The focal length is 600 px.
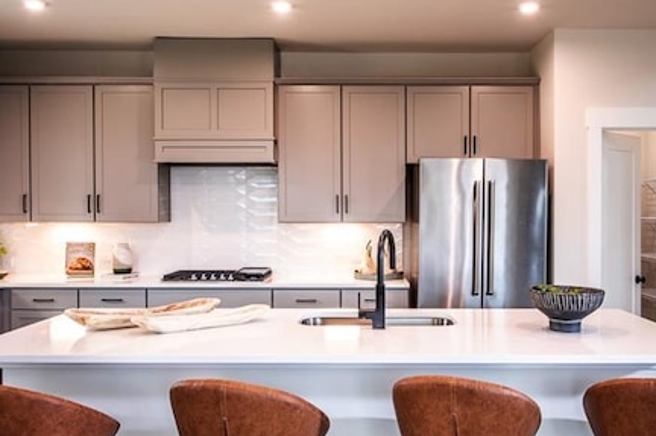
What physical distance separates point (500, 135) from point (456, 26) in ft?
2.86

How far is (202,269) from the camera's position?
4745 millimetres

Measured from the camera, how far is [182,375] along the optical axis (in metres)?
2.36

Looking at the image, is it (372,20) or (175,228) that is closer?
(372,20)

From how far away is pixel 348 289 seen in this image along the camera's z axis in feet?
13.6

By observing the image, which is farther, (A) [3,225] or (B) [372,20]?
(A) [3,225]

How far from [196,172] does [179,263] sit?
728 mm

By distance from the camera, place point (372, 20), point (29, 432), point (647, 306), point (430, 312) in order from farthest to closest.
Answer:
point (647, 306) → point (372, 20) → point (430, 312) → point (29, 432)

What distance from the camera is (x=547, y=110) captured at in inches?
165

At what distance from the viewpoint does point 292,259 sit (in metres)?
4.77

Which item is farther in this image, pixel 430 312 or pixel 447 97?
pixel 447 97

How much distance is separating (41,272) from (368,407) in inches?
137

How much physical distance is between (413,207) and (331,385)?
230 cm

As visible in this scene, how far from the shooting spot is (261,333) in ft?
7.92

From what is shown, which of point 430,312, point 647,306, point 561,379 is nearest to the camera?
point 561,379

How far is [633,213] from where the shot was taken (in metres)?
4.33

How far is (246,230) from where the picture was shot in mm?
4777

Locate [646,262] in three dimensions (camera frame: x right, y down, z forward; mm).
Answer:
(2521, 349, 4622)

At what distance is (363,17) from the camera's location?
151 inches

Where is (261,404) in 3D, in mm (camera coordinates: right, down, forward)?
(-199, 567, 1829)

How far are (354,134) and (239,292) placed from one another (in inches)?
55.3

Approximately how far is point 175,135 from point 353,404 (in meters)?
2.71

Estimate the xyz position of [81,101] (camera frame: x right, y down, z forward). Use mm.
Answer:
(-1799, -854, 4520)
